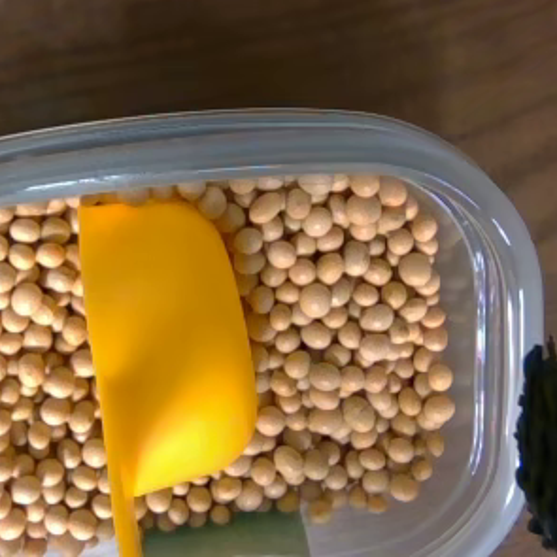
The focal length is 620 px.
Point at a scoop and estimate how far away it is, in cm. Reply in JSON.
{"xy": [165, 352], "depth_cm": 13.0}
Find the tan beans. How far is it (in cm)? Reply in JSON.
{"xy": [350, 312], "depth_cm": 14.6}
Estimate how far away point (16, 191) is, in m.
0.115
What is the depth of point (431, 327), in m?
0.147
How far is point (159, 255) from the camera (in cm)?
12.9
